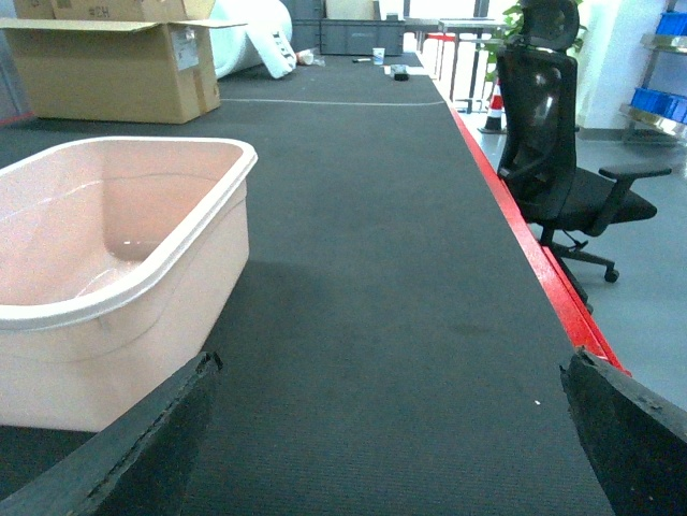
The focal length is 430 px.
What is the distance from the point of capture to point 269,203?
0.733 m

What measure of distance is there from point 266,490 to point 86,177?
1.358ft

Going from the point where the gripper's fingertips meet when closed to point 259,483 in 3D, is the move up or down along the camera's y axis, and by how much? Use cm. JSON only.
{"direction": "down", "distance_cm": 13.3}

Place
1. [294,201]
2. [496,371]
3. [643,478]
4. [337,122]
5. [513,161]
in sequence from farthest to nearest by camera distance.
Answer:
[513,161], [337,122], [294,201], [496,371], [643,478]

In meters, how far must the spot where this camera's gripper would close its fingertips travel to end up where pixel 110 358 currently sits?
0.239

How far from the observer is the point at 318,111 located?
4.386 feet

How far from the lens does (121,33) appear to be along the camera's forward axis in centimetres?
107.0

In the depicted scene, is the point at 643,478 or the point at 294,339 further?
the point at 294,339

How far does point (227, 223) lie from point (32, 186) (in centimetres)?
20.7

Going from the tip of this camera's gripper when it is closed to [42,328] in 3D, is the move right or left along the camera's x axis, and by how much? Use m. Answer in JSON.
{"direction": "left", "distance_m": 0.174}

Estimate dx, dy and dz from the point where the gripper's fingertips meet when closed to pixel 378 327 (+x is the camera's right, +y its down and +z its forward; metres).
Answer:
(0.021, 0.039, 0.350)

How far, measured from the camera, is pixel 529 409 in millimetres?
362

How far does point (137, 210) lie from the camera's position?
0.534 m

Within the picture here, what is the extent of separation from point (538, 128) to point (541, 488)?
1517 millimetres

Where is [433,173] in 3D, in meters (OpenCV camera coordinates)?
(0.167, -0.190, 0.867)

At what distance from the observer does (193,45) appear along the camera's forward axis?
1.191m

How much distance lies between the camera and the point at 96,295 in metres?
0.240

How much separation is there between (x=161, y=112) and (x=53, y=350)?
42.69 inches

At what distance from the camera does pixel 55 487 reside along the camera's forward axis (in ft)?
0.212

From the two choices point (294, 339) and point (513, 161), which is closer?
point (294, 339)

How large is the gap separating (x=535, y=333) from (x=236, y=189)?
341 millimetres

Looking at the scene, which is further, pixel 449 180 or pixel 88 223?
pixel 449 180

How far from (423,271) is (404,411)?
0.227 metres

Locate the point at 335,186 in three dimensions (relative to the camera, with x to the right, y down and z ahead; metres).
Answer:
(-0.027, -0.152, 0.806)

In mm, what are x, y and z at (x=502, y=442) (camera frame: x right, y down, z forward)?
(120, 137, 336)

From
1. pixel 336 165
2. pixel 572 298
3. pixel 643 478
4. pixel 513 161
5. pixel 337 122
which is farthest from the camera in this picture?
pixel 513 161

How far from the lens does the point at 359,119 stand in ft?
4.069
